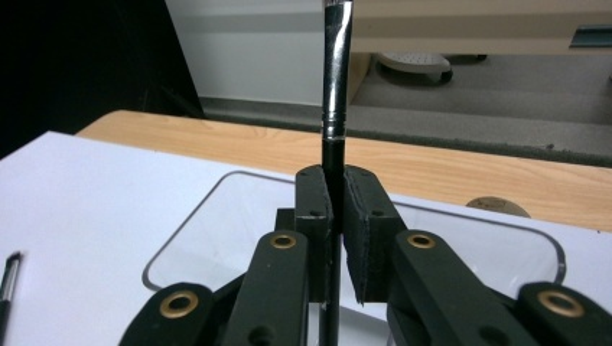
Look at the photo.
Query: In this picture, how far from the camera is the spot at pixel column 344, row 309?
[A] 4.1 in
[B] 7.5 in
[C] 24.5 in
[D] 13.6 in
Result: B
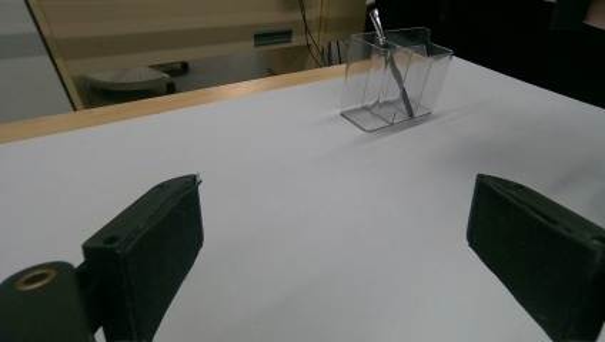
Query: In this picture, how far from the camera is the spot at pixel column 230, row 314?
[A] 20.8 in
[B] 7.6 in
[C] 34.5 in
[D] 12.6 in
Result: B
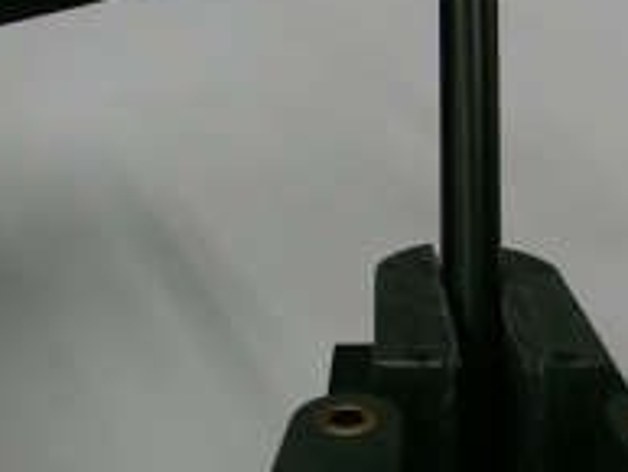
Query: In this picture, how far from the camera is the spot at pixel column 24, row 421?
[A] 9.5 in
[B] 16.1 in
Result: A
